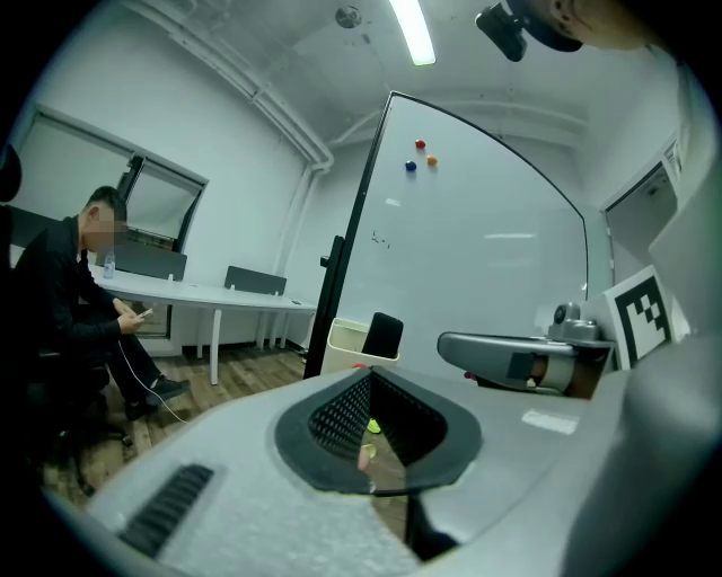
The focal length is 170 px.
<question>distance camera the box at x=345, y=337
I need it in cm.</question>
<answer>It's roughly 29.4 cm from the lens.</answer>
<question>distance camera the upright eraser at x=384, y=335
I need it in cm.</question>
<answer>It's roughly 26.8 cm from the lens.</answer>
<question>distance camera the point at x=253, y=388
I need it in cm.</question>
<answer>It's roughly 124.0 cm from the lens.</answer>
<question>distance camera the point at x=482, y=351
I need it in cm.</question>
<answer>It's roughly 9.3 cm from the lens.</answer>
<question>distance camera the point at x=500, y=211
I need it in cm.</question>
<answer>It's roughly 38.9 cm from the lens.</answer>
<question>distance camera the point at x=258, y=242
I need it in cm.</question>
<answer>It's roughly 187.7 cm from the lens.</answer>
